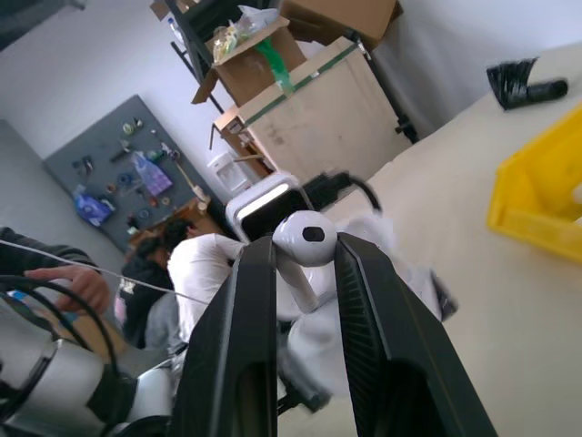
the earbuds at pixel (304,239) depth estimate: 10.0 cm
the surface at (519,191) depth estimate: 35.1 cm
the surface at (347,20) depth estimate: 99.2 cm
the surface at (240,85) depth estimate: 105.4 cm
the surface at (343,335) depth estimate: 8.3 cm
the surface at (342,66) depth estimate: 102.2 cm
